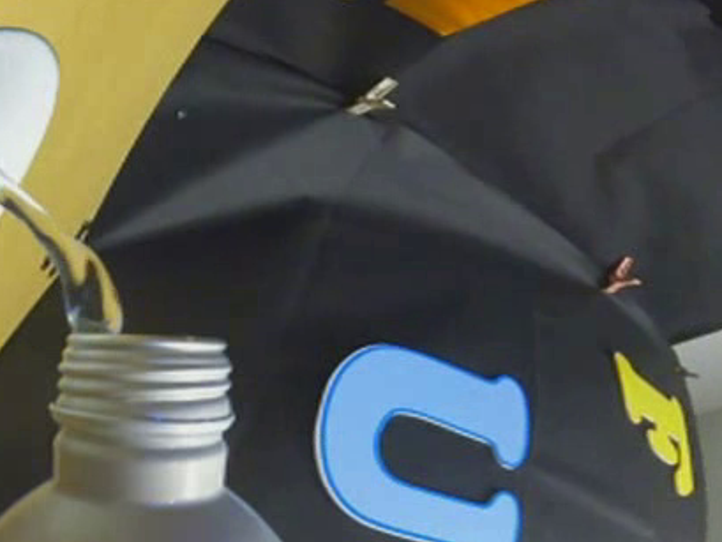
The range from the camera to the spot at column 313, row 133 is 654 mm.
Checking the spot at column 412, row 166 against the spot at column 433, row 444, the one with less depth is the spot at column 433, row 444.
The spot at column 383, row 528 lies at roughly 535 mm from the camera.
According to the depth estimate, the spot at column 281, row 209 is 625 mm from the camera.
